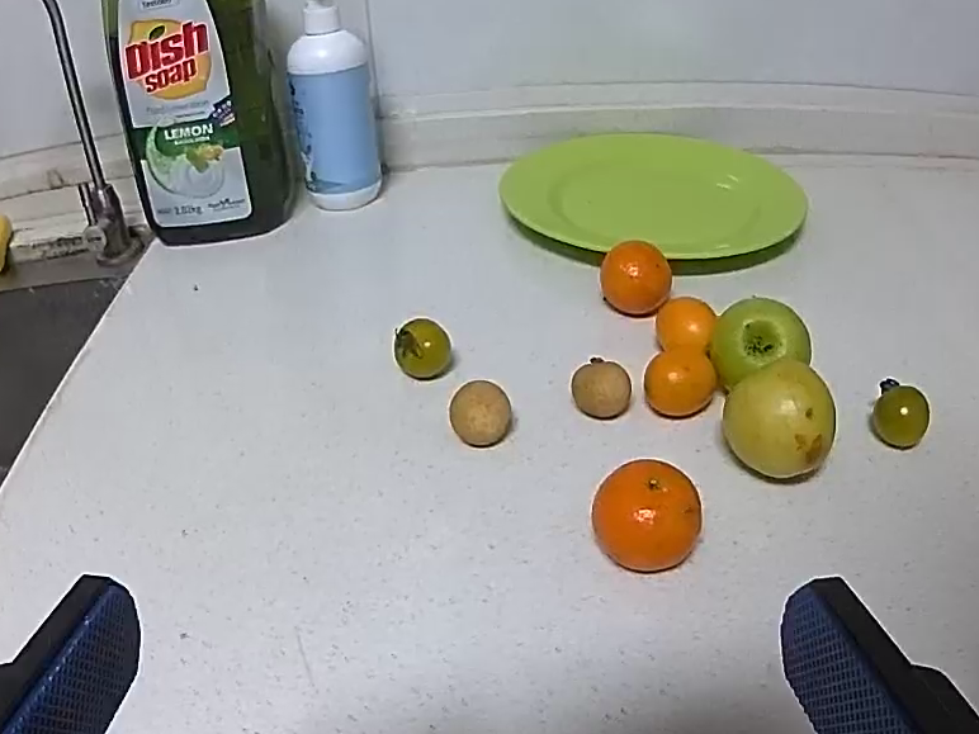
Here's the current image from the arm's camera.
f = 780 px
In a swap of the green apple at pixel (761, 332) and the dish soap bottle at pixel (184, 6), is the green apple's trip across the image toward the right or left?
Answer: left
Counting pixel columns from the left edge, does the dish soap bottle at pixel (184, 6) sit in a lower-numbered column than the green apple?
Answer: yes
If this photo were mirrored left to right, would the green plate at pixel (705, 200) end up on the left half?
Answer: yes
